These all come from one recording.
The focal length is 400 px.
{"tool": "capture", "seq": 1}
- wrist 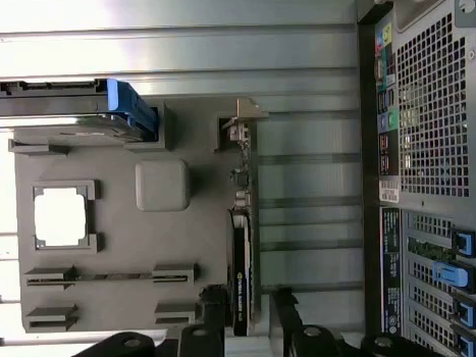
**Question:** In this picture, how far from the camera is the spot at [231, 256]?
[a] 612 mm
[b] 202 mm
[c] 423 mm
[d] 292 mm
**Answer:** d

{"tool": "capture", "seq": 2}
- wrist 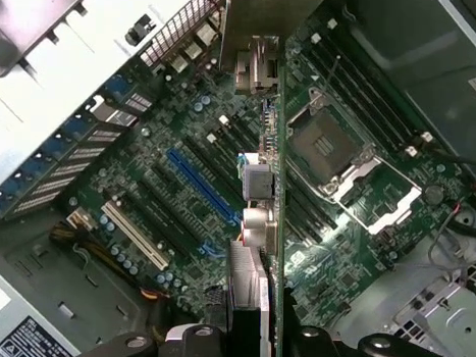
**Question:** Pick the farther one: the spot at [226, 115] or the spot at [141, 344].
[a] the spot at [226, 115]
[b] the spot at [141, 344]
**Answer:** a

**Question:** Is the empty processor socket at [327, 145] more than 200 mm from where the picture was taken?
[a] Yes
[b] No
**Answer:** a

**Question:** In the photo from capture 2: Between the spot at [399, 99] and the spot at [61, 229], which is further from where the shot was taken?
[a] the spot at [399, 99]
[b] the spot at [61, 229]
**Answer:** a

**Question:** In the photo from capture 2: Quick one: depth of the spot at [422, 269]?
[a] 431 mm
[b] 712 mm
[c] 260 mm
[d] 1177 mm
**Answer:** a

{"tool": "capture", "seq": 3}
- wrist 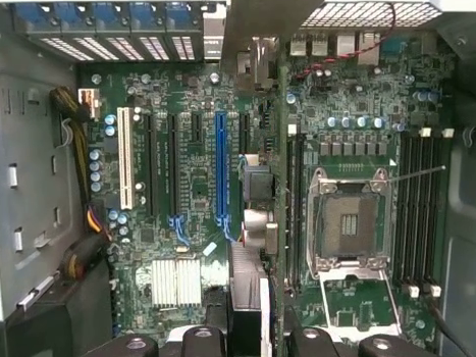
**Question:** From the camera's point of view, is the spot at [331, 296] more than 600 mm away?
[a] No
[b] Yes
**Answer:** a

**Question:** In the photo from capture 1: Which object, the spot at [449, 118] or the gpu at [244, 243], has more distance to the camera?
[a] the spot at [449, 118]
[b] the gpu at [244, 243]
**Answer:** b

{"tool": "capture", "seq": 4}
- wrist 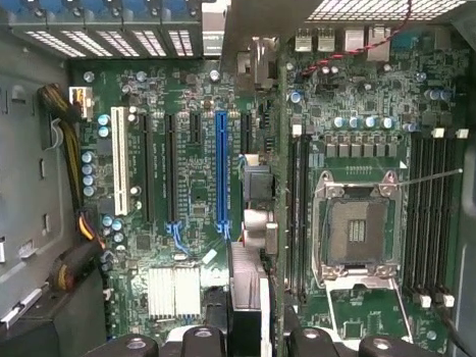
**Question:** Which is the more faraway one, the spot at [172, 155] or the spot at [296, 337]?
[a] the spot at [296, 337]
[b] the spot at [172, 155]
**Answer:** b

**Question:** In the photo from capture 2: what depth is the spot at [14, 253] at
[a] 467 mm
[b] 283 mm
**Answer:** b

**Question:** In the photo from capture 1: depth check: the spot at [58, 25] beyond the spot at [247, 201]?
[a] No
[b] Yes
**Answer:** b

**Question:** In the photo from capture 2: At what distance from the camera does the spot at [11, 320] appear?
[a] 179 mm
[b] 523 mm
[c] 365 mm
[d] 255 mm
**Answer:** d

